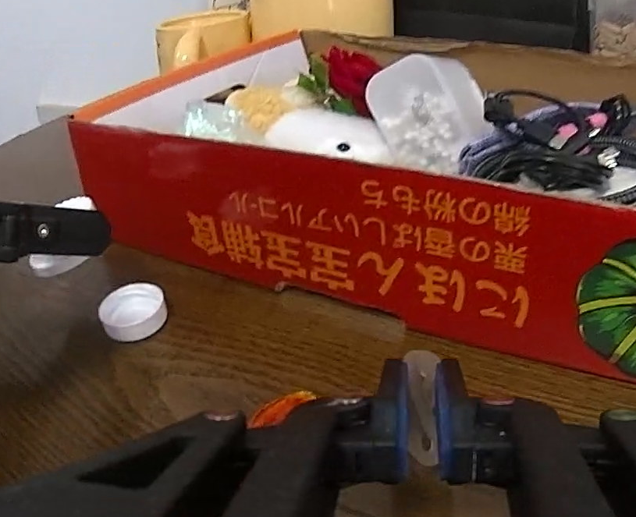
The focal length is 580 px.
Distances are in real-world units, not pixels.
Distance (point (291, 295), point (626, 125))	6.9 inches.
less depth (point (251, 236) vs point (376, 442))	Point (376, 442).
viewer distance to point (468, 113)	11.0 inches.
